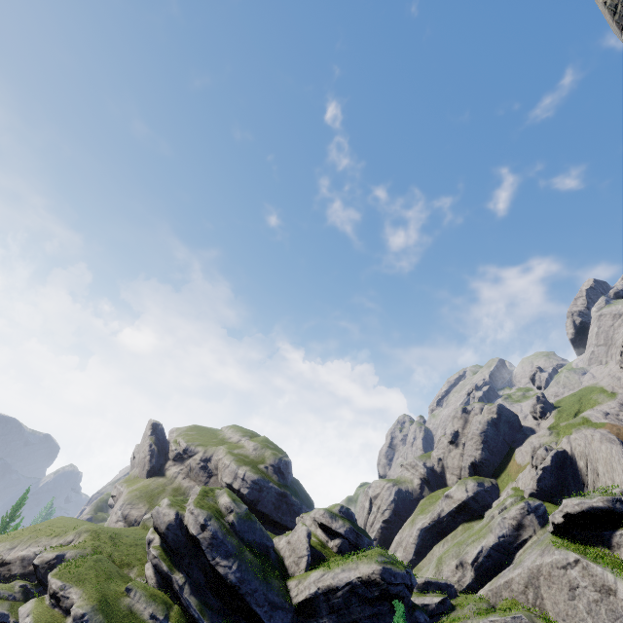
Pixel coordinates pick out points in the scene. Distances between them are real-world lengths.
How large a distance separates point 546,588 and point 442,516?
32812 mm

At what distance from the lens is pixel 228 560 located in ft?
99.1

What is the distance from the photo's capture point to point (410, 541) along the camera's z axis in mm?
57375

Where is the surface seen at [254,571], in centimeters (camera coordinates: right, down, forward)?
(-554, 2534, 3031)

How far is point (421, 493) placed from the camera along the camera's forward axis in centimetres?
7000

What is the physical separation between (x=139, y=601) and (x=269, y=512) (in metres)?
28.8

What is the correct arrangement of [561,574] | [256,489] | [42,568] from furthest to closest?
[256,489]
[42,568]
[561,574]

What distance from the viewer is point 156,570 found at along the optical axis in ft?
106

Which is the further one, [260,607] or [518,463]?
[518,463]

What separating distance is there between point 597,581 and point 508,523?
59.5ft

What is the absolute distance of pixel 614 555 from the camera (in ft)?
92.7

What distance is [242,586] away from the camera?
2891cm

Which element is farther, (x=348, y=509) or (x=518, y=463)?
(x=518, y=463)

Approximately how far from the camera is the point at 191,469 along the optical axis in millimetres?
62094

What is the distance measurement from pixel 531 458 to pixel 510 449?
17.4 metres

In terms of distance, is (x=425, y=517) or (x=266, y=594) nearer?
(x=266, y=594)

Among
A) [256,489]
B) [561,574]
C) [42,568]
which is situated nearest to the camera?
[561,574]

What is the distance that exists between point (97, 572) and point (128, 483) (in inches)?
1453

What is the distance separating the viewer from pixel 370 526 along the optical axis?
217ft

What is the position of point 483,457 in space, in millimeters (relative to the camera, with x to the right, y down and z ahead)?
(38161, 32324, 69188)

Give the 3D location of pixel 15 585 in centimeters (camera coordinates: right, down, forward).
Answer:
(-3093, 2859, 3250)

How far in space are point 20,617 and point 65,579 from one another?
3251 millimetres

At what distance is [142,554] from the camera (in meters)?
37.2
